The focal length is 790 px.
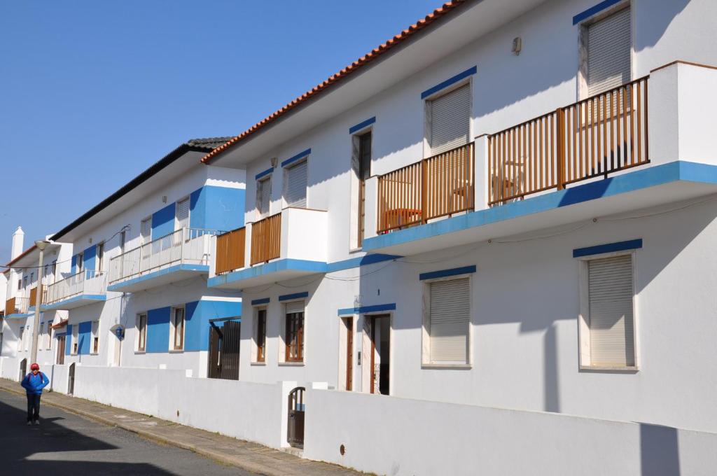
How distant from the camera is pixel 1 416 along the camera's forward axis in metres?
21.6

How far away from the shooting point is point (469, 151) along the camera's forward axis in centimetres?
1138

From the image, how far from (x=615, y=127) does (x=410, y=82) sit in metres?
5.10

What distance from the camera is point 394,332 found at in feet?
45.8

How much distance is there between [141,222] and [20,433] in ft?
42.1

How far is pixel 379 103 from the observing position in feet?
49.8

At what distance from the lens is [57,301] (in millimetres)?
37125

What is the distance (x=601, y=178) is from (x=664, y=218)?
3.28 feet

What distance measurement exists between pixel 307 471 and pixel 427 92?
6564 millimetres

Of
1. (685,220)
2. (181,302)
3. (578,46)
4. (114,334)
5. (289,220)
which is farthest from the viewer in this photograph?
(114,334)

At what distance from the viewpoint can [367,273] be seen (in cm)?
1501

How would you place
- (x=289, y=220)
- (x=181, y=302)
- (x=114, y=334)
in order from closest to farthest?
(x=289, y=220) → (x=181, y=302) → (x=114, y=334)

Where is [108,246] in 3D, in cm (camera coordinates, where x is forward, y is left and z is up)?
(3291, 1039, -34)

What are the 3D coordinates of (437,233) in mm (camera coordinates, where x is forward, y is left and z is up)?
(11688, -1175, 67)

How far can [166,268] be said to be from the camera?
923 inches

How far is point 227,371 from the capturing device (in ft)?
69.3

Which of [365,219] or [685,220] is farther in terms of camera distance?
[365,219]

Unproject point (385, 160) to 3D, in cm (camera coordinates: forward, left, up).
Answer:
(1467, -50, 144)

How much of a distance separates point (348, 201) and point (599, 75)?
6588 millimetres

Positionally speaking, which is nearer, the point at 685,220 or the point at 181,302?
the point at 685,220

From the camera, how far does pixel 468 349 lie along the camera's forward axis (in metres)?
12.2

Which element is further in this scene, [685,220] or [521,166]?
[521,166]

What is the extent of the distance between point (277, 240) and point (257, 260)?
3.54ft
